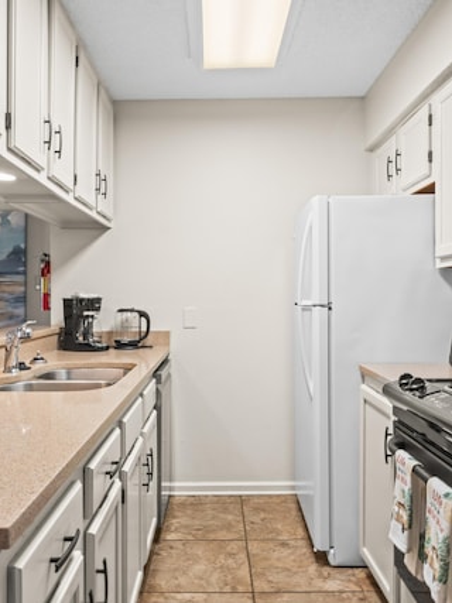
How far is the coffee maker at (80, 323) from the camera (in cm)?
297.1
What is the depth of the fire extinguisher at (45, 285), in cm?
332.2
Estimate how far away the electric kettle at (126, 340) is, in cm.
327.3
